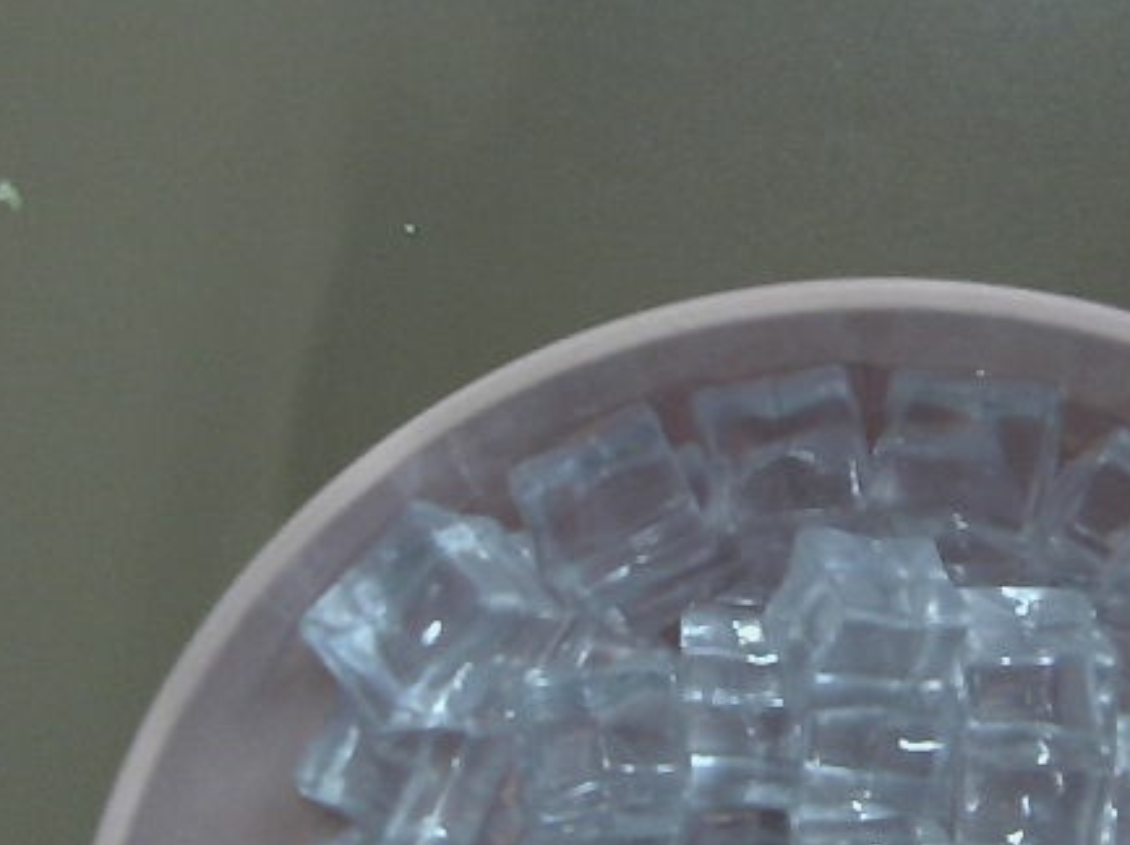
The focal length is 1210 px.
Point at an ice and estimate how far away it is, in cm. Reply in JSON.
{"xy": [429, 629], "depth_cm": 17.5}
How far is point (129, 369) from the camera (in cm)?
24.9
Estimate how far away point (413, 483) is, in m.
0.167
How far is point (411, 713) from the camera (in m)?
0.179
